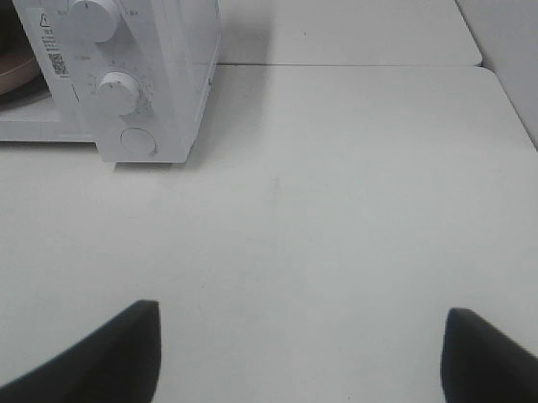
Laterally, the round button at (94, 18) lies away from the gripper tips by 16.7 cm to the left.
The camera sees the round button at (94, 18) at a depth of 39.5 cm.
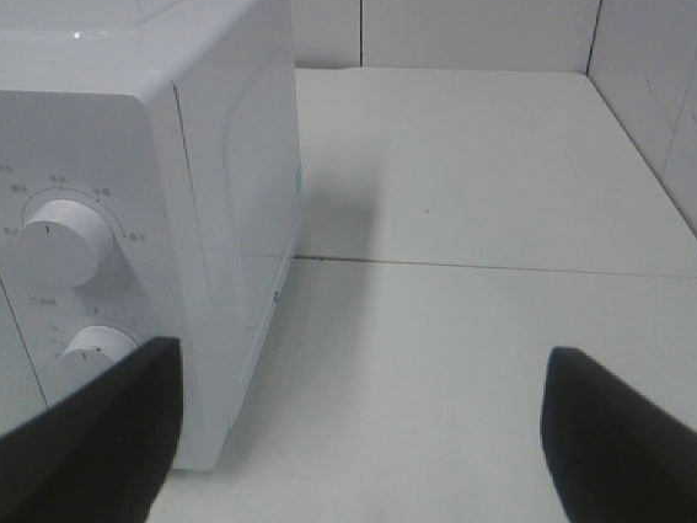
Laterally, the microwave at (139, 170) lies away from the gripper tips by 9.8 cm to the left.
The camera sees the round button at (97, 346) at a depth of 30.8 cm.
